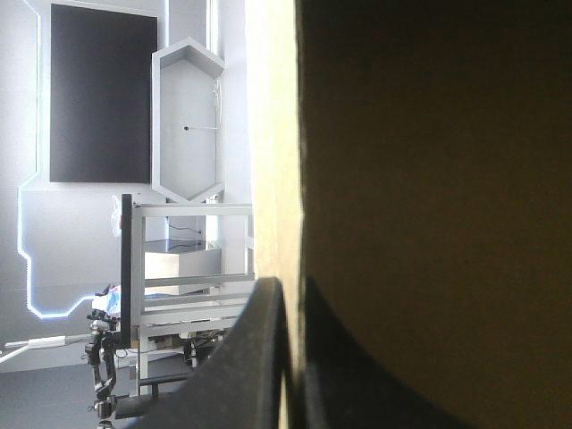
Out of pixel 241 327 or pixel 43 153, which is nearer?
pixel 241 327

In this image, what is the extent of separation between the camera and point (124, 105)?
3997 mm

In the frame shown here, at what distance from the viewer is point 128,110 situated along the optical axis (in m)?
4.004

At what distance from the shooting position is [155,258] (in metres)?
3.621

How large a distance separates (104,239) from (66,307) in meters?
0.628

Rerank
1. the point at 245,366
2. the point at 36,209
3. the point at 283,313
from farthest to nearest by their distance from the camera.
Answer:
the point at 36,209 > the point at 283,313 > the point at 245,366

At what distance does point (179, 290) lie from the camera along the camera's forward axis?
359.1cm

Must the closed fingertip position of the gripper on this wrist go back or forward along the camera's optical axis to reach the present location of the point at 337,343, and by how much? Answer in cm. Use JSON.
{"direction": "back", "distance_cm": 3.7}

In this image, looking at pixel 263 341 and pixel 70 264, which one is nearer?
pixel 263 341

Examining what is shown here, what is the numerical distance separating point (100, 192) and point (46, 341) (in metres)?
1.317

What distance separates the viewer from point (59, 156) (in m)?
3.795

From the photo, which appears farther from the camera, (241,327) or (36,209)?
(36,209)

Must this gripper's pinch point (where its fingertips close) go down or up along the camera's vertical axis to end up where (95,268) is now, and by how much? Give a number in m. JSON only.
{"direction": "down", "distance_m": 0.617}

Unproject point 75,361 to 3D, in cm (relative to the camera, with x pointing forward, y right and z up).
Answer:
(387.9, -179.7, -147.1)

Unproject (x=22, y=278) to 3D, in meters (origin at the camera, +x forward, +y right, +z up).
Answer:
(3.745, -2.176, -0.722)

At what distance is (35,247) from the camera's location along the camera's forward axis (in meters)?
3.724

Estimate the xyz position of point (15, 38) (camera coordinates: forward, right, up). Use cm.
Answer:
(381.0, -227.5, 131.2)

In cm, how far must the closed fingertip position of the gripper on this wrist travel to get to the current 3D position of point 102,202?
402.6

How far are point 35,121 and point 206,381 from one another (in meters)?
4.350

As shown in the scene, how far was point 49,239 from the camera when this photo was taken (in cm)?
374.0

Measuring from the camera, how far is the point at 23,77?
3815mm

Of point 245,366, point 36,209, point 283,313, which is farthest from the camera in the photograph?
point 36,209

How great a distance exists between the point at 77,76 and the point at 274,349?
14.118ft

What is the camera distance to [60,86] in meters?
3.817

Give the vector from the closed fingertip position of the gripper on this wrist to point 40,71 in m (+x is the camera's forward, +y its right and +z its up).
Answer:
(3.705, -2.072, 1.065)

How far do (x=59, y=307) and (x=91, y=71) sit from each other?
2034mm

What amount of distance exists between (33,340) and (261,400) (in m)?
4.401
